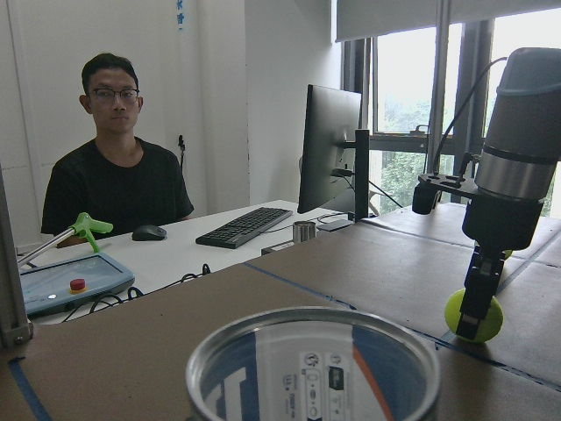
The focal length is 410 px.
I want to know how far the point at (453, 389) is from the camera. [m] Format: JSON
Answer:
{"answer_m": 0.429}
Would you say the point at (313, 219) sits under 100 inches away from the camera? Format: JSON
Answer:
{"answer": true}
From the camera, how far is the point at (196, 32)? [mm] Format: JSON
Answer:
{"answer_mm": 2458}
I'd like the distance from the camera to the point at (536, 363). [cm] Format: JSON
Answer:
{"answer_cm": 47.2}
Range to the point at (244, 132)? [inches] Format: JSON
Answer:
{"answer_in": 94.4}
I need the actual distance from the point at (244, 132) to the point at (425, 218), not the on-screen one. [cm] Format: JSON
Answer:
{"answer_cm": 149.9}
